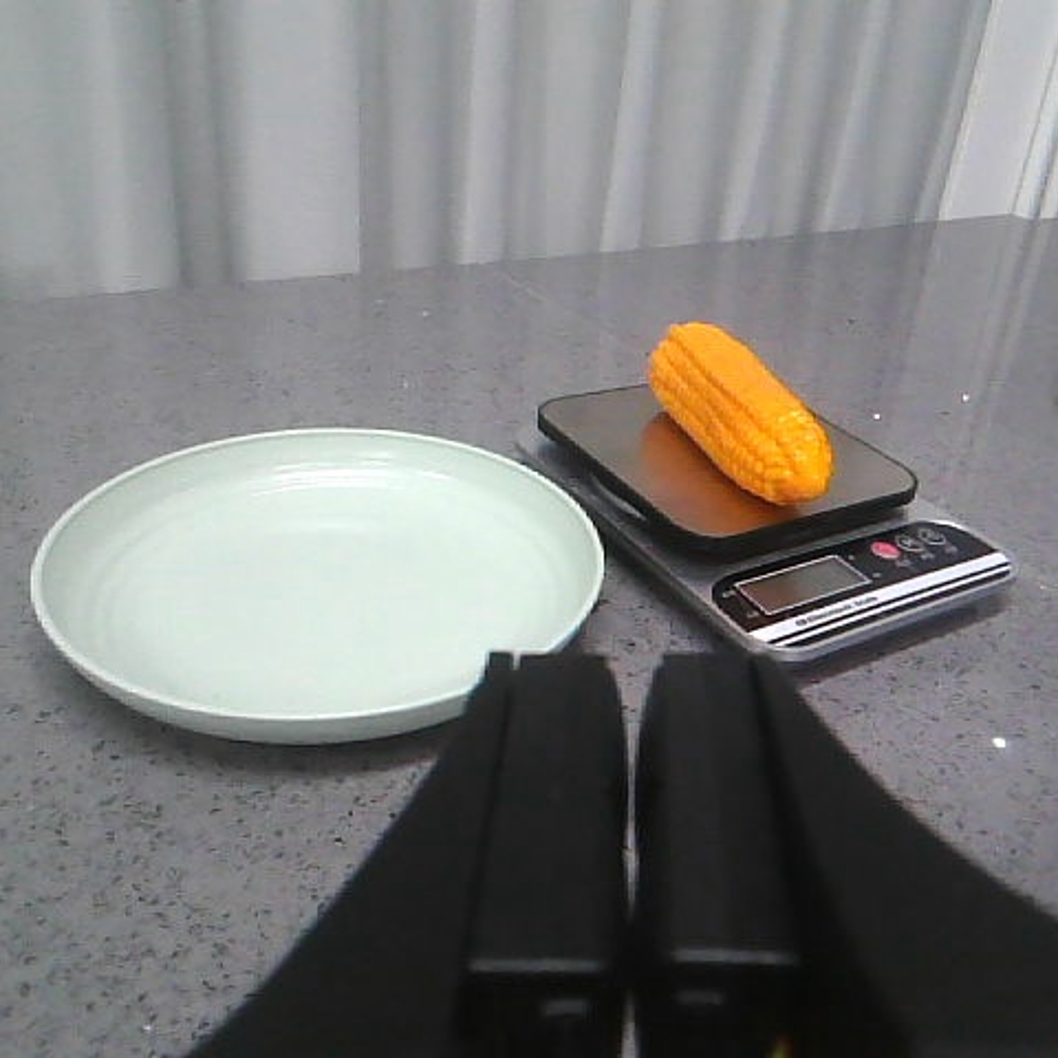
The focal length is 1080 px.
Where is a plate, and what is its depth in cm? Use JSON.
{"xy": [294, 585], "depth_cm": 41.4}
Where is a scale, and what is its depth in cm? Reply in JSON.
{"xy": [803, 583], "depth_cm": 41.9}
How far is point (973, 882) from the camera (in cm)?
7.3
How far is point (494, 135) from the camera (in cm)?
78.6
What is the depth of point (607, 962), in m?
0.07
